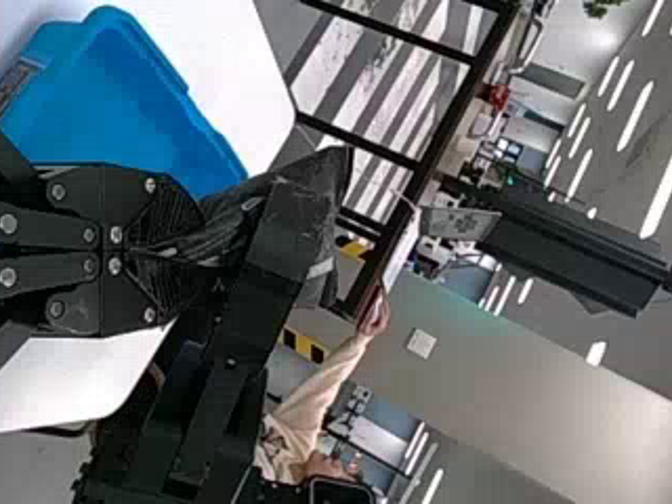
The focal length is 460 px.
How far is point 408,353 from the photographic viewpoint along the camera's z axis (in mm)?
2507

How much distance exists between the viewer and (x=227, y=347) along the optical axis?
0.194 m

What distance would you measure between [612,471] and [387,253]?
1.775 meters

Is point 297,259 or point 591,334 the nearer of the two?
point 297,259

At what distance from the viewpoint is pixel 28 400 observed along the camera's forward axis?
52.4cm

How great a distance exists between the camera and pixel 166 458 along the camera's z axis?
0.206 meters

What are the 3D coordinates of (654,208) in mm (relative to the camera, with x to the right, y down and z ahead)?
(3198, -434, 4439)

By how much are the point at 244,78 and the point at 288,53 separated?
5.922 feet

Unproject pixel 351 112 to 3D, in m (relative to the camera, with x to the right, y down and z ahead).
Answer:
(0.120, -1.056, 3.423)

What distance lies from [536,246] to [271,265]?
188.1cm

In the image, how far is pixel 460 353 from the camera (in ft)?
8.063

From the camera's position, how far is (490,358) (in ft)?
7.965

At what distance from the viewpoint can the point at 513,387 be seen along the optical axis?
236.3cm

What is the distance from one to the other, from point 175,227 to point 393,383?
244.6 centimetres

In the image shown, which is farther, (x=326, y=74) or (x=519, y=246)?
(x=326, y=74)

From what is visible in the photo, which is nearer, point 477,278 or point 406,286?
point 406,286

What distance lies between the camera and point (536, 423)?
7.558 ft
